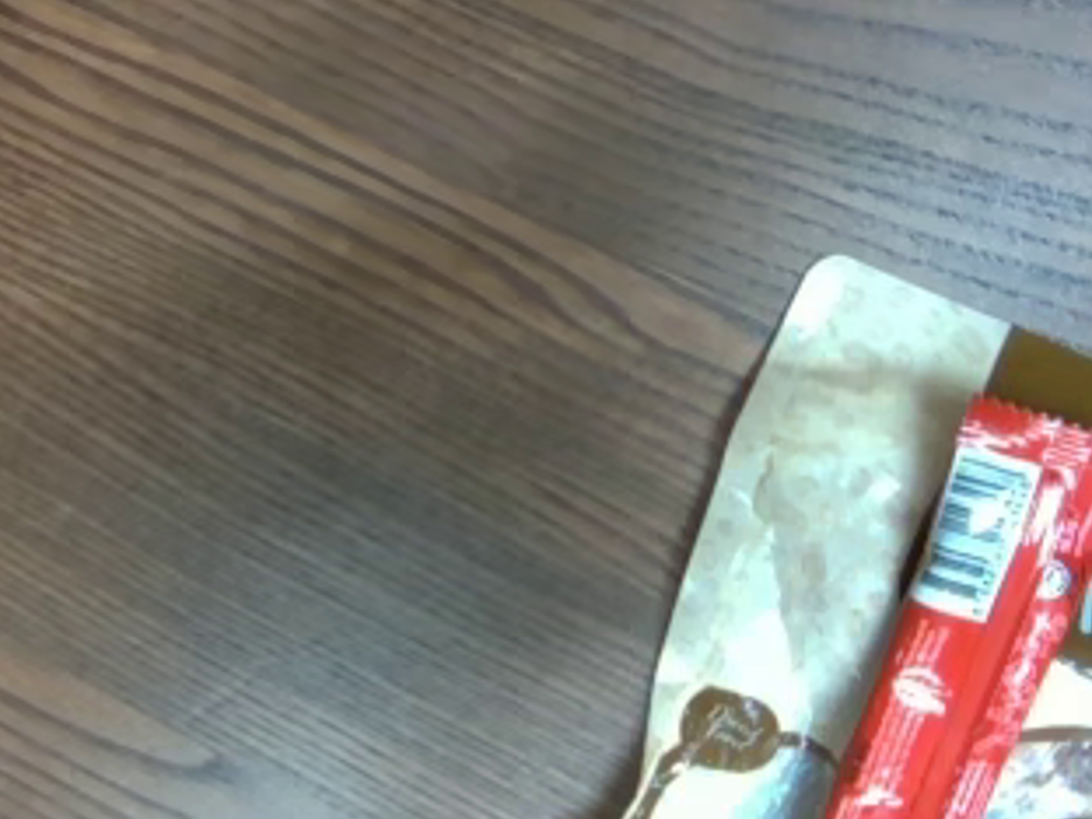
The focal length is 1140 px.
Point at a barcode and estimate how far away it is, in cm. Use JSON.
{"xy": [992, 481], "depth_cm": 21.9}
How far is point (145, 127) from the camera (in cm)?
27.5
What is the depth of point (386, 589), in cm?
28.8
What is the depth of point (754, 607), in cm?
26.3
